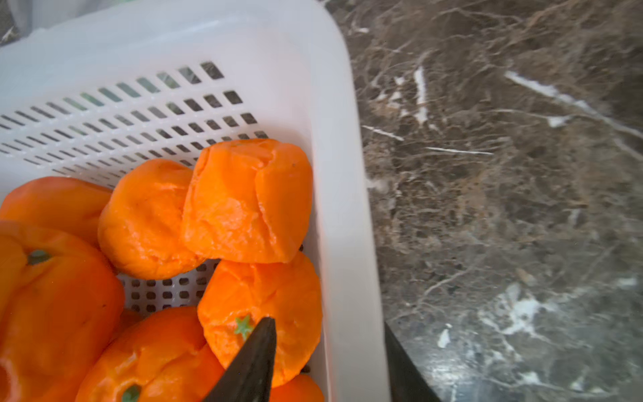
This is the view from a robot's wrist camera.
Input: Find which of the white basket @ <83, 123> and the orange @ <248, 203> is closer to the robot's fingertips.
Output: orange
